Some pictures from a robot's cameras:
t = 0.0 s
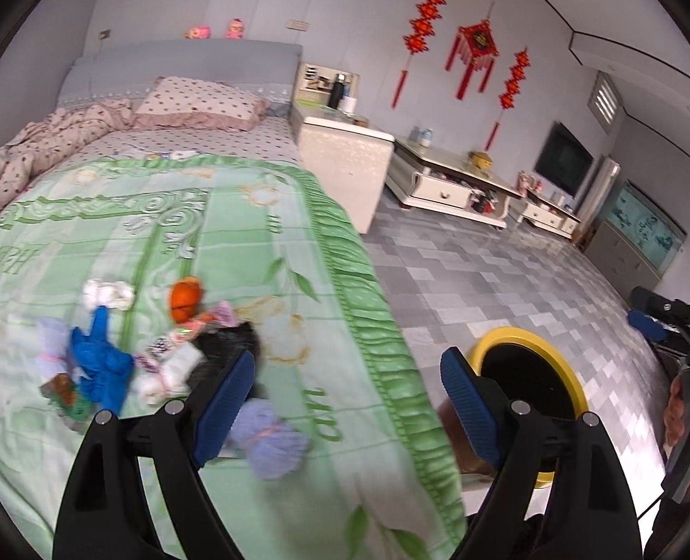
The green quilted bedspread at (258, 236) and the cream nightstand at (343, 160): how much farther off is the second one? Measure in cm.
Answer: The cream nightstand at (343, 160) is farther from the camera than the green quilted bedspread at (258, 236) by 74.6 cm.
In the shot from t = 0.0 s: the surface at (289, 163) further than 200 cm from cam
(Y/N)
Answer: N
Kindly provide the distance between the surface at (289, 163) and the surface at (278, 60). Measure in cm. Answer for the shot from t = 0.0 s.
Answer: A string stretched from the surface at (289, 163) to the surface at (278, 60) would measure 124.4 cm.
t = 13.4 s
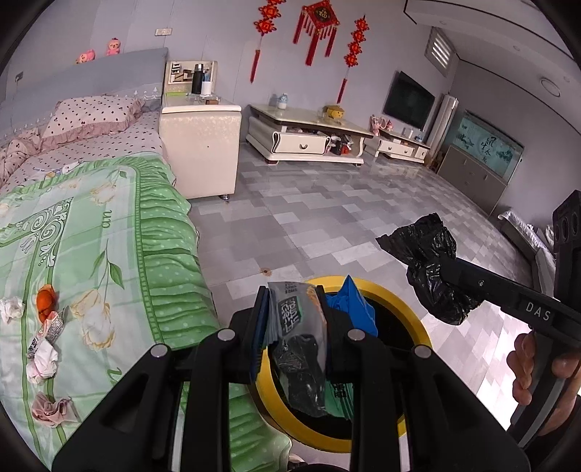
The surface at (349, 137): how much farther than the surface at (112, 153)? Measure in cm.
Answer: Depth-wise, the surface at (349, 137) exceeds the surface at (112, 153) by 172.6 cm.
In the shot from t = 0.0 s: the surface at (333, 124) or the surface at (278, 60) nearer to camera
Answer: Checking the surface at (333, 124) against the surface at (278, 60), the one with less depth is the surface at (333, 124).
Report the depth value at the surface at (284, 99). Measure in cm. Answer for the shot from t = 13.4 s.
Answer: The distance from the camera to the surface at (284, 99) is 203.8 cm.
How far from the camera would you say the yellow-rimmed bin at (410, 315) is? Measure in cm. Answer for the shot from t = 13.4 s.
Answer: By my estimate, the yellow-rimmed bin at (410, 315) is 32.0 cm from the camera.
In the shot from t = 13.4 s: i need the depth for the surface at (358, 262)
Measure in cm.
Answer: Relative to the camera, the surface at (358, 262) sits at a depth of 122.6 cm.
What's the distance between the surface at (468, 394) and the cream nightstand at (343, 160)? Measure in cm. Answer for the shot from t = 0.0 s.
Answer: The actual distance between the surface at (468, 394) and the cream nightstand at (343, 160) is close to 127.0 cm.
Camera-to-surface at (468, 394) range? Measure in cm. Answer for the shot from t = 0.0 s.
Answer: From the lens, the surface at (468, 394) is about 8.1 cm away.
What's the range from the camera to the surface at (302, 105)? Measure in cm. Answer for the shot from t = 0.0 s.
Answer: The distance between the lens and the surface at (302, 105) is 147.4 cm.
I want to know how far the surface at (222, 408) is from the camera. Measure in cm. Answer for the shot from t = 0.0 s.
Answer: The range from the camera to the surface at (222, 408) is 7.6 cm.
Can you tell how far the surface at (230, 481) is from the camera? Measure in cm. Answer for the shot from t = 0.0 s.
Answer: The surface at (230, 481) sits 17.9 cm from the camera.
